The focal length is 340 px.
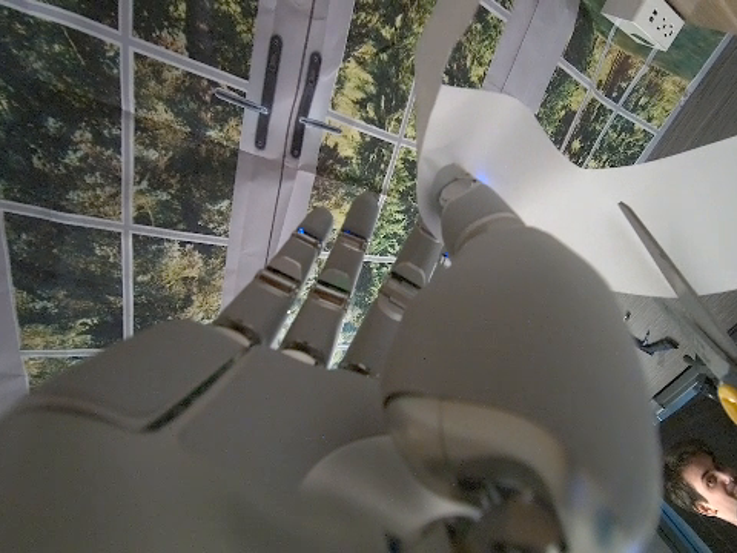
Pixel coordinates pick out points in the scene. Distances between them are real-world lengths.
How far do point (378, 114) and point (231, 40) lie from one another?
7.63 inches

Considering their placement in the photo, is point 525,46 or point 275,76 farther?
point 525,46

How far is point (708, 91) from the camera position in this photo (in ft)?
3.90

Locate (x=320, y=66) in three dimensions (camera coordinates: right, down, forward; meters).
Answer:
(-0.058, -0.245, 0.452)

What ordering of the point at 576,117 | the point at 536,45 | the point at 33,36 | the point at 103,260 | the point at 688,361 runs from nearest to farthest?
the point at 33,36 < the point at 103,260 < the point at 536,45 < the point at 576,117 < the point at 688,361

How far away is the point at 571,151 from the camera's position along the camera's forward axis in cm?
71.5

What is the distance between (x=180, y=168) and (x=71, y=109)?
106 mm

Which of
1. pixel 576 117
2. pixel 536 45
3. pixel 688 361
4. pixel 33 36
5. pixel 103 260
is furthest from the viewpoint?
pixel 688 361

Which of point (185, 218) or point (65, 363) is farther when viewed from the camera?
point (65, 363)

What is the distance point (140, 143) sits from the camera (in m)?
0.45

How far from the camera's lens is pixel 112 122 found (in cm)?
42.8

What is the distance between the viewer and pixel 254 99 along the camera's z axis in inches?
17.67

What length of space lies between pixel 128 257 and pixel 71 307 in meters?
0.10

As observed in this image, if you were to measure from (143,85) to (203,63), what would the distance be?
6.8 centimetres

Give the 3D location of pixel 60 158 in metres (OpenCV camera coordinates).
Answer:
(-0.342, -0.121, 0.431)

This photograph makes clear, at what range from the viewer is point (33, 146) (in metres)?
0.42

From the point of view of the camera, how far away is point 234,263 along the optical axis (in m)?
0.55

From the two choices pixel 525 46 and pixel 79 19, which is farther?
pixel 525 46

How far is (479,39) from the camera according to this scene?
502 mm

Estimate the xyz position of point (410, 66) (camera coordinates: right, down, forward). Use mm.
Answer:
(63, -272, 486)

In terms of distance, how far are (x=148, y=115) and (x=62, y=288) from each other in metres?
0.24

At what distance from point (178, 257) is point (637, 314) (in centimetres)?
186.1

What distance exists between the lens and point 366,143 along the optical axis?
0.52 meters
